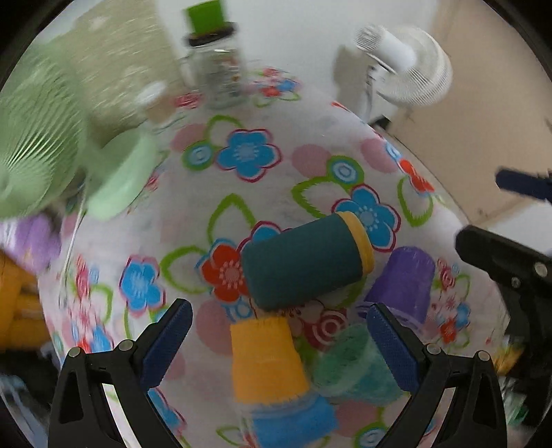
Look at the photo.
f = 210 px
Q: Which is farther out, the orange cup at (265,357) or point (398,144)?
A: point (398,144)
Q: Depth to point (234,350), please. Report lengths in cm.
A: roughly 16.2 centimeters
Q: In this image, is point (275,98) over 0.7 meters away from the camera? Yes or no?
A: no
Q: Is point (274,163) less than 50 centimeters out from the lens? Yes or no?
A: yes
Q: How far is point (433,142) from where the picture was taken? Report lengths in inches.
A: roughly 34.8 inches
